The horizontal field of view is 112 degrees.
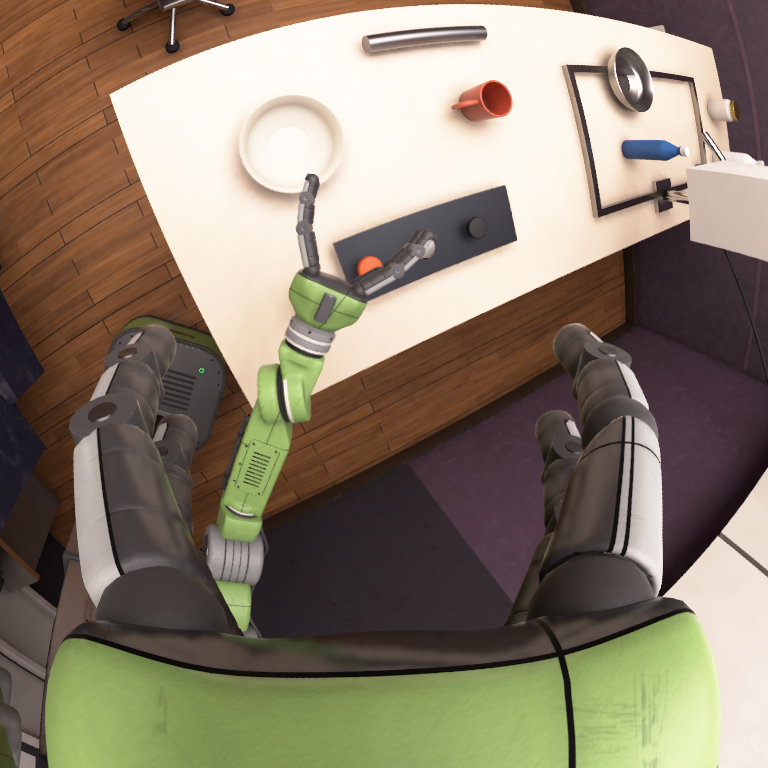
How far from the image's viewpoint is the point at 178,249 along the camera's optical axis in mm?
572

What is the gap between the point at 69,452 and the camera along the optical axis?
1.416 metres

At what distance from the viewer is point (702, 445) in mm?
1430

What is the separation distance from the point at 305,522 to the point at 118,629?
2.027 m

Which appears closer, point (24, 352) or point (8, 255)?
point (24, 352)

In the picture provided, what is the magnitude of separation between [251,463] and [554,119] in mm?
941

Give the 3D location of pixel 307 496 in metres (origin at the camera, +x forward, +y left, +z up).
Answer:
(2.004, 0.406, -0.597)

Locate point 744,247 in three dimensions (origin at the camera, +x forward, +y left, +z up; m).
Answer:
(0.509, -0.708, 0.268)

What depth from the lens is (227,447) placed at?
1723mm

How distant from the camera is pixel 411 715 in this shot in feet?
0.076

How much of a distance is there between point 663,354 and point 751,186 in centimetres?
195.2

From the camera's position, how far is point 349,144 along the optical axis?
60.2 centimetres

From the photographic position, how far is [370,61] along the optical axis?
0.542 metres

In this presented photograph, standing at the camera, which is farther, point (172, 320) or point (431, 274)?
point (172, 320)

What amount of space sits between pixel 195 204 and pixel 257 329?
0.251 meters

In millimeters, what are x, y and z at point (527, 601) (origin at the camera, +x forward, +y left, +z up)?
(77, -33, -50)

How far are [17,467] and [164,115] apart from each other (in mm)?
859

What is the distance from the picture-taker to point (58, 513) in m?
1.487

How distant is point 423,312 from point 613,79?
807mm

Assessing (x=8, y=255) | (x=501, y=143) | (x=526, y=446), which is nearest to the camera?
(x=501, y=143)

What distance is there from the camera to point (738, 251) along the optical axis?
0.526 metres

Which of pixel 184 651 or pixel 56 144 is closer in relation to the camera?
pixel 184 651

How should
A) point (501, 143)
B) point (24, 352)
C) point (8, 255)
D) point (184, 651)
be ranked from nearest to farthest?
1. point (184, 651)
2. point (501, 143)
3. point (24, 352)
4. point (8, 255)
